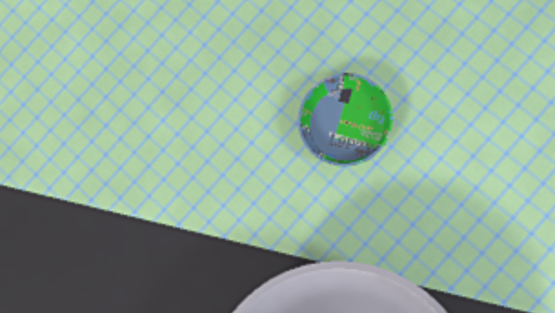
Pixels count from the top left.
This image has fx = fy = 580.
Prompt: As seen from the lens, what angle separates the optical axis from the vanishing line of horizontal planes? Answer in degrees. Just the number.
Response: 73

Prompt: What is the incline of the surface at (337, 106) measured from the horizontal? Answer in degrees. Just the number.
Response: 0

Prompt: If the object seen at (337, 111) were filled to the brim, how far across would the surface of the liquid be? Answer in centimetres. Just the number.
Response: 5.1

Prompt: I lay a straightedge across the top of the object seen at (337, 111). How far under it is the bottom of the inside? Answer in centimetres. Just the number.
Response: 1.1

